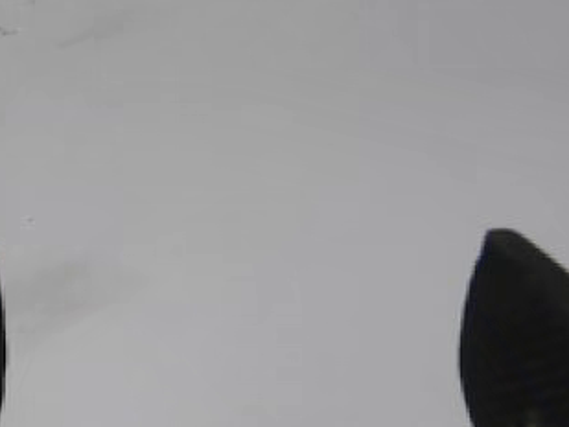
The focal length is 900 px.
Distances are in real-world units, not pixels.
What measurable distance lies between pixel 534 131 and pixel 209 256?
0.155m

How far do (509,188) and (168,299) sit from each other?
0.496 ft

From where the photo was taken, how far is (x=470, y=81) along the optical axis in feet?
1.386

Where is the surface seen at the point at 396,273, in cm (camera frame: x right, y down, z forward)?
(4.5, 2.4, 37.3)

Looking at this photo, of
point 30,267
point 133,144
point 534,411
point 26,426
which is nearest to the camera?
point 534,411

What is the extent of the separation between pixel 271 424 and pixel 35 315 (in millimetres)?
107

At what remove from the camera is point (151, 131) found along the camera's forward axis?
418mm

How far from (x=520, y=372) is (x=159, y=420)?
25.8cm

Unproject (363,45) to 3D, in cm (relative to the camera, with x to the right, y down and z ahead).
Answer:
(3.9, -8.2, 43.8)

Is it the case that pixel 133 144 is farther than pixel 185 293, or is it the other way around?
pixel 133 144

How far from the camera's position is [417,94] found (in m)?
0.420

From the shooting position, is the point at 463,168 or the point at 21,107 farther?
the point at 21,107

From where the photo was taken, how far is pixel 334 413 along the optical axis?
34.5 centimetres

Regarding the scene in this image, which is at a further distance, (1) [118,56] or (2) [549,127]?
(1) [118,56]

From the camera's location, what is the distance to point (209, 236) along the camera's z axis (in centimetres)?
38.7

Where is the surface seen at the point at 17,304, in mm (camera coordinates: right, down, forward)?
(-110, 37, 376)

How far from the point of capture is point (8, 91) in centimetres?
43.7

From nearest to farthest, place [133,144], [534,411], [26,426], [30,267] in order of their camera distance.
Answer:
[534,411]
[26,426]
[30,267]
[133,144]

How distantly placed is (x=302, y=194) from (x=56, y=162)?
11.5 centimetres

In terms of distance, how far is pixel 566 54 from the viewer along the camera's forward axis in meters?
0.427

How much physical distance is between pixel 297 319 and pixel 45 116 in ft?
0.528

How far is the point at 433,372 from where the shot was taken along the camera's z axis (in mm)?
351

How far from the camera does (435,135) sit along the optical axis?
40.7 centimetres
